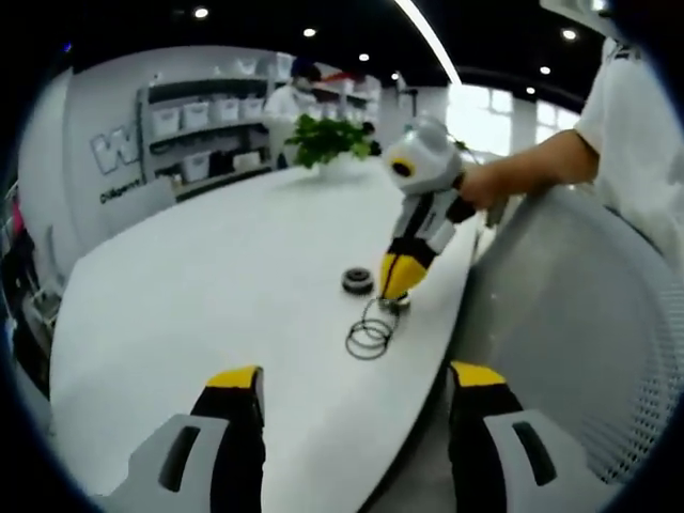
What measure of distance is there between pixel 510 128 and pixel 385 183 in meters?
4.611

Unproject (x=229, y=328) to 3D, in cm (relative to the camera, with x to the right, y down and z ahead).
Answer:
(-14.6, 7.9, 24.0)

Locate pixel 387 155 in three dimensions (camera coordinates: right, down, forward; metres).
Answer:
(0.039, -0.112, 0.216)

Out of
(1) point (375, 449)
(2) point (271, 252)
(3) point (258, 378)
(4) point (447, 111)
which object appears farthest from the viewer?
(4) point (447, 111)

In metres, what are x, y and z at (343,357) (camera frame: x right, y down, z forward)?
(-0.006, 0.093, 0.212)

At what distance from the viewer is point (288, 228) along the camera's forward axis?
49.0cm

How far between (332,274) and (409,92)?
2.229 metres

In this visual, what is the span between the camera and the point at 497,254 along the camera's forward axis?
29.5 cm

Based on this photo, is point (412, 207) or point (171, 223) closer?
point (412, 207)

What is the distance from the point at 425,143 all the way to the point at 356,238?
0.849ft

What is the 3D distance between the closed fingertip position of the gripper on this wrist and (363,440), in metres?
0.085

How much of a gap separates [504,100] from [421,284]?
531.1 centimetres

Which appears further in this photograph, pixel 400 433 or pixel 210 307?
pixel 210 307

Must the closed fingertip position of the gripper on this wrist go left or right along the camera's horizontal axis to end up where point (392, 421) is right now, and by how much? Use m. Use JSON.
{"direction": "right", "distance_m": 0.032}

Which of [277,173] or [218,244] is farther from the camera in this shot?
[277,173]

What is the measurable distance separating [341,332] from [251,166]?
253.9cm

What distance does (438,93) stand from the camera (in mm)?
3675

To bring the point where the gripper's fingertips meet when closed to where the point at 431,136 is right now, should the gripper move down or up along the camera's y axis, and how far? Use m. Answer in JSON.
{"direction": "up", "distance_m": 0.184}

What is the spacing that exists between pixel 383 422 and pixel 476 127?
5252mm

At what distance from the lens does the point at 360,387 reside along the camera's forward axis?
0.183 m

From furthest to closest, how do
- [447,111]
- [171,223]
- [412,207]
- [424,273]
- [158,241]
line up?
[447,111] > [171,223] > [158,241] > [412,207] > [424,273]

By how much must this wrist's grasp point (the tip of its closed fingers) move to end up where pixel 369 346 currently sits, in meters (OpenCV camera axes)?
(0.017, 0.028, 0.108)

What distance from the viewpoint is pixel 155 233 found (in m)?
0.539

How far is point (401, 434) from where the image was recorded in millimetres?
141

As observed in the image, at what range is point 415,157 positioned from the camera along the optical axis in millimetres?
198

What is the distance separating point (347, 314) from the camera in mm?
263

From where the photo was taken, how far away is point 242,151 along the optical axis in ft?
7.887
